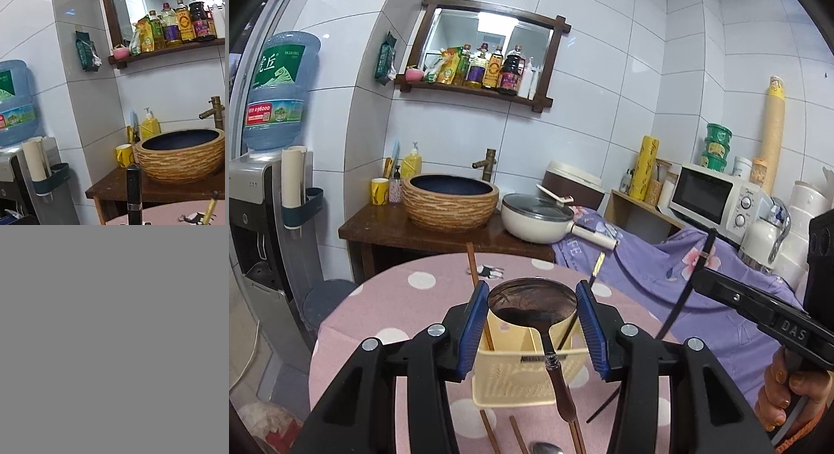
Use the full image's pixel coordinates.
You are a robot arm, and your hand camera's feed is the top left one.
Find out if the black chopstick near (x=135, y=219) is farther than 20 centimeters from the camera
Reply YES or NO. NO
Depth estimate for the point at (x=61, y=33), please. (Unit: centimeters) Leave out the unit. 100.8
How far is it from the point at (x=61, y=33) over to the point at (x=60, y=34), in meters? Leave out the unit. 0.012
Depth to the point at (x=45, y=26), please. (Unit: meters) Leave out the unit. 1.015
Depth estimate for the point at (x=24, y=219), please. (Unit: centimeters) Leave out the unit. 17.0
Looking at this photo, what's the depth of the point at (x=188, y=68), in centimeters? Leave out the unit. 111.5
